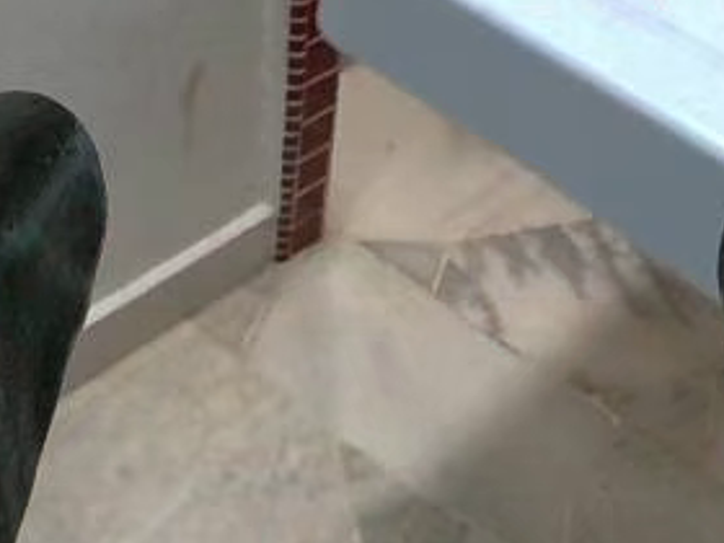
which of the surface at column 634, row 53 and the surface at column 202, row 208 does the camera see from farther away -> The surface at column 202, row 208
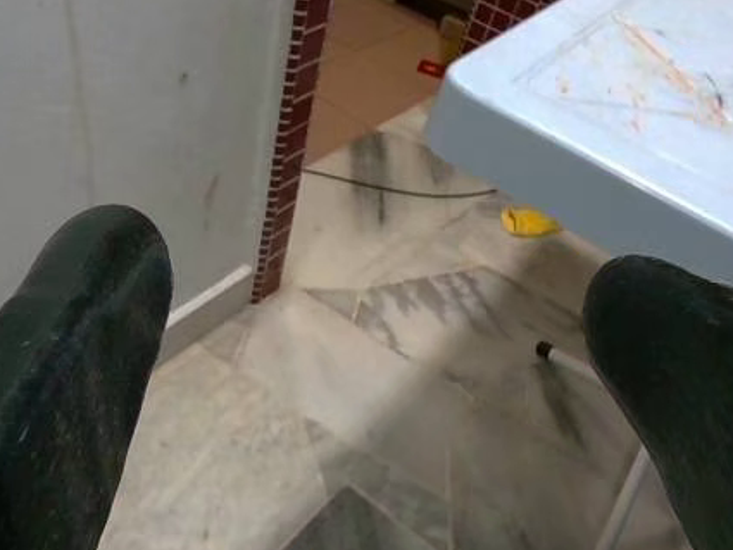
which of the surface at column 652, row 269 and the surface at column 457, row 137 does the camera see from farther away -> The surface at column 457, row 137
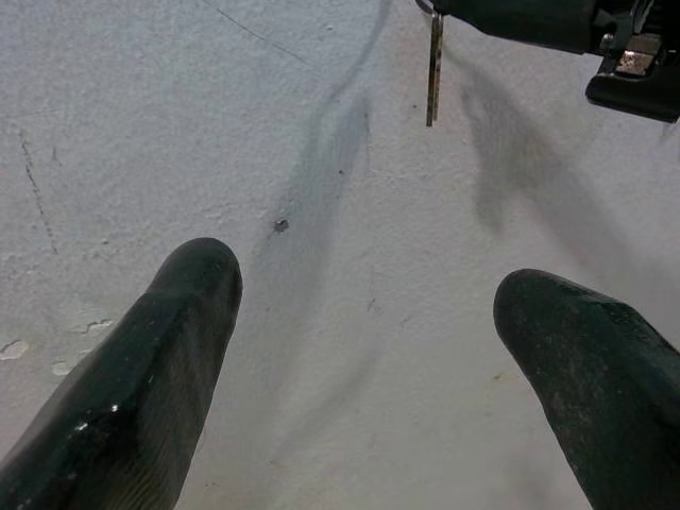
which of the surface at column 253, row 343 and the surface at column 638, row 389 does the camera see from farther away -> The surface at column 253, row 343
